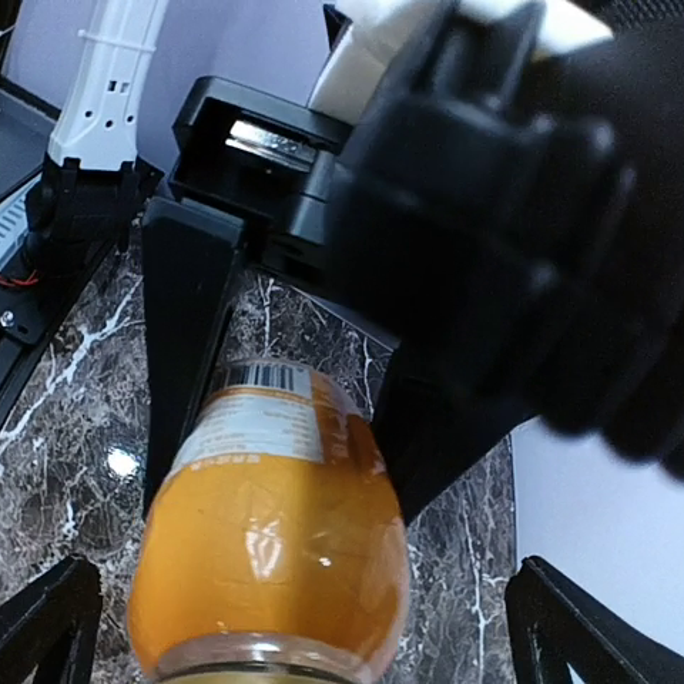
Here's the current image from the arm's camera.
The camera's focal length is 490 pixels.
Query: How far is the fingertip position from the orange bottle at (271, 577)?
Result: 28 mm.
